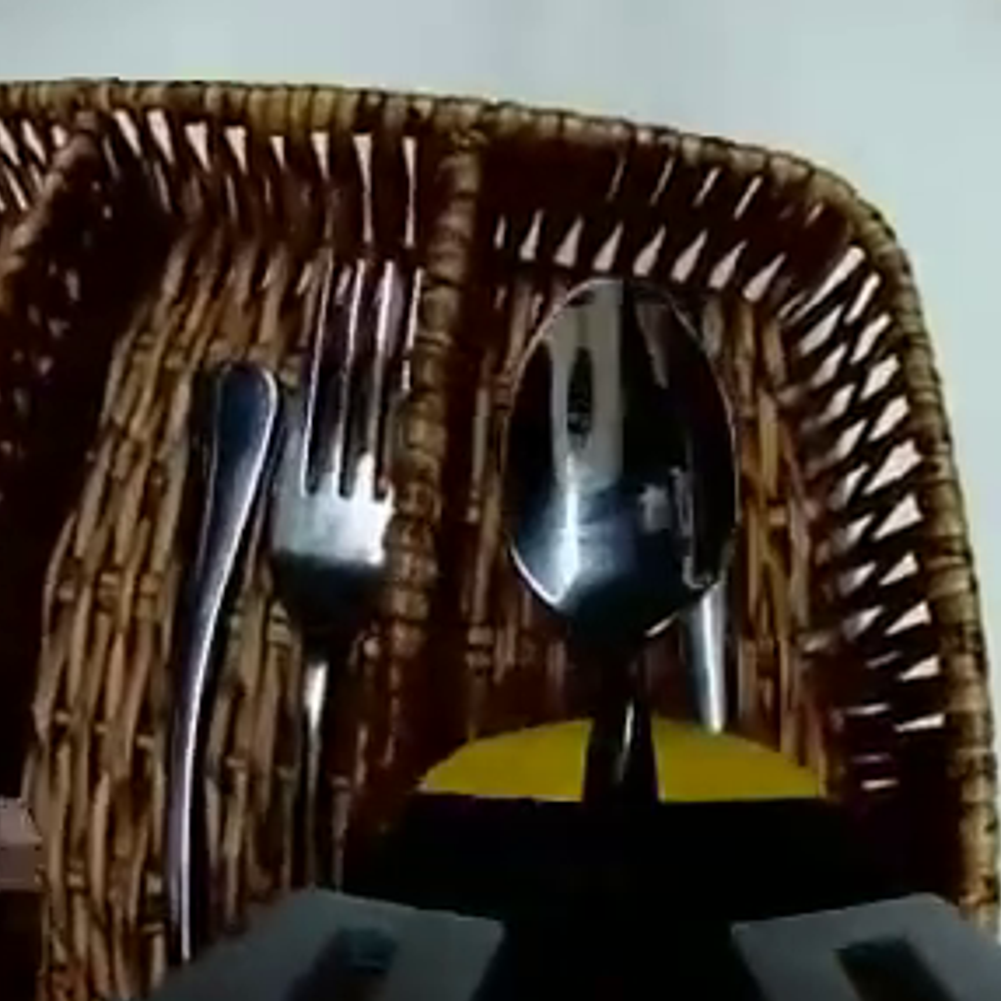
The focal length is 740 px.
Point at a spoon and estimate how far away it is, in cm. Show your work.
Location: (617, 425)
Edges: (512, 540), (729, 540)
Span in the image = 729 - 512 = 217 px
Actual span ≈ 3.9 cm
Distance = focal length · actual span / span in the image = 740 · 3.9 / 217 = 13.3 cm
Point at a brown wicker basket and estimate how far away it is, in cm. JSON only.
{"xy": [50, 274], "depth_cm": 12.5}
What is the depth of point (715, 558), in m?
0.131
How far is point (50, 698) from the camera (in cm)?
11.2
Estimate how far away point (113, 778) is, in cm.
11.0
